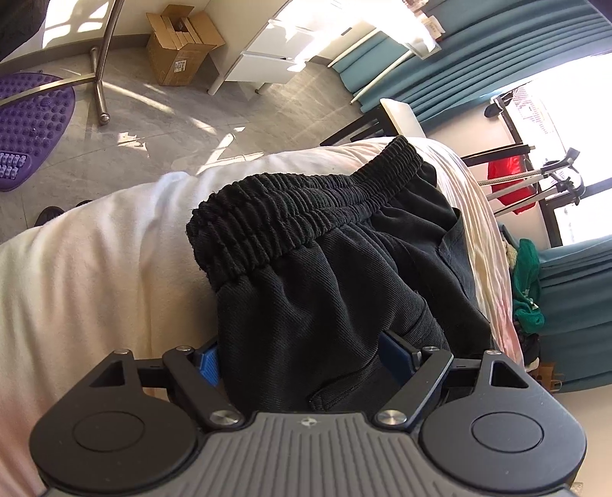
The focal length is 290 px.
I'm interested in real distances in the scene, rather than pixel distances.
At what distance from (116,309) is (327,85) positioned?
202.9 centimetres

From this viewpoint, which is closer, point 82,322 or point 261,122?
point 82,322

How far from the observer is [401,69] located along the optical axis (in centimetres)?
155.8

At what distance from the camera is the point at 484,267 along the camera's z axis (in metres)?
0.628

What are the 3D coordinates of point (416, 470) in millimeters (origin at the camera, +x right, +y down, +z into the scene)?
(20, 40, 42)

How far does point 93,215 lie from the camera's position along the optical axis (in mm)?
181

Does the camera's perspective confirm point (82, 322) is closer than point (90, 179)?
Yes

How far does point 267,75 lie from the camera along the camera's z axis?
3.473 feet

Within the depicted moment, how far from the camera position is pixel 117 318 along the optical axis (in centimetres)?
15.6

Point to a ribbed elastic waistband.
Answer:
(297, 224)

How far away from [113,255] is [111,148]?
0.868 m

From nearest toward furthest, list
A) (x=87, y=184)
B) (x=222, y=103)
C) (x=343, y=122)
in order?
(x=87, y=184) < (x=222, y=103) < (x=343, y=122)

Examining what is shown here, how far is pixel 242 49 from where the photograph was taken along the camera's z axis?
82.2 centimetres

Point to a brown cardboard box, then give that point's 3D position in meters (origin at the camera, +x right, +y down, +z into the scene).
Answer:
[179,46], at (-0.493, -0.826, 0.750)

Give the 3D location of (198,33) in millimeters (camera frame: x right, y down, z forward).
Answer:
(-458, -946, 809)

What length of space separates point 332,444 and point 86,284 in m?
0.186

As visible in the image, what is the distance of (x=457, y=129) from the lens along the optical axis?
5.345 ft

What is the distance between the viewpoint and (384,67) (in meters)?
1.615

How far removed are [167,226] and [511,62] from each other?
6.673ft
